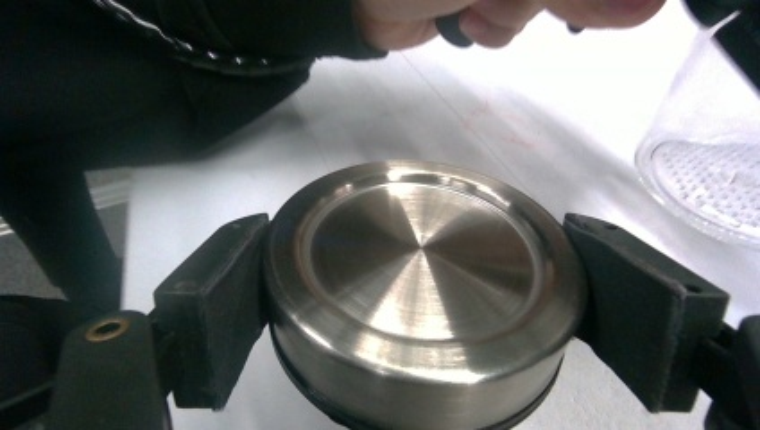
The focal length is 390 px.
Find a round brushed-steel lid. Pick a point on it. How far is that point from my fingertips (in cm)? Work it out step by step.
Where the fingertips would meet: at (410, 237), depth ≈ 11.2 cm
Round brushed-steel lid: at (425, 283), depth ≈ 8.1 cm
Ahead = object depth − fingertip depth = 8.1 − 11.2 = -3.1 cm
Right of the fingertips ≈ 0.1 cm
Down from the fingertips ≈ 0.8 cm
Total distance = √(ahead² + right² + down²) = √((-3.1)² + 0.1² + 0.8²) = 3.2 cm
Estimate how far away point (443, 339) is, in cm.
7.0
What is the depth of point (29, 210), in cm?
32.4
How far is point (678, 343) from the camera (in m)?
0.06
